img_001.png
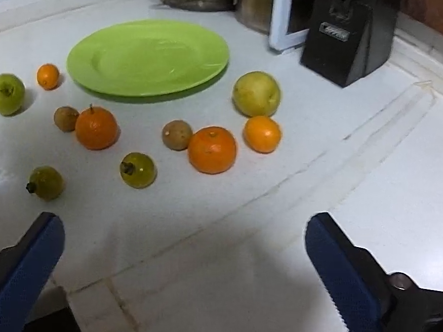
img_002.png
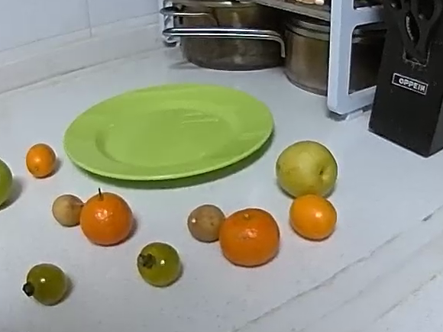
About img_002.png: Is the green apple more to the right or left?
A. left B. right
B

